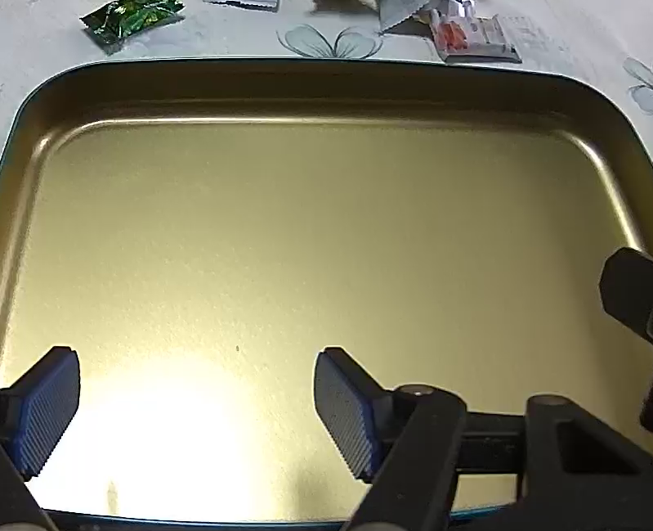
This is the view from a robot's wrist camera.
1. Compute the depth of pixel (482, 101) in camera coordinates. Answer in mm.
314 mm
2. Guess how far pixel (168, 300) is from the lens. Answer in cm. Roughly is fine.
24 cm
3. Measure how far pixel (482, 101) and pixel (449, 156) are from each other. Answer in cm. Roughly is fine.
4 cm
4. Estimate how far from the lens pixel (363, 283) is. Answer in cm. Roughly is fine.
26 cm
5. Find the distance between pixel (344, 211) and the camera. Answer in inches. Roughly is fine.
11 in
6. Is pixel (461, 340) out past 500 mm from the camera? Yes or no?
no
